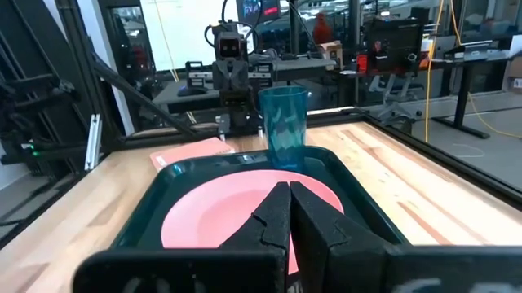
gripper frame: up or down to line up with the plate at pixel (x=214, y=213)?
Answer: down
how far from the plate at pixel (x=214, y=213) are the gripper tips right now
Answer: about 0.323 metres
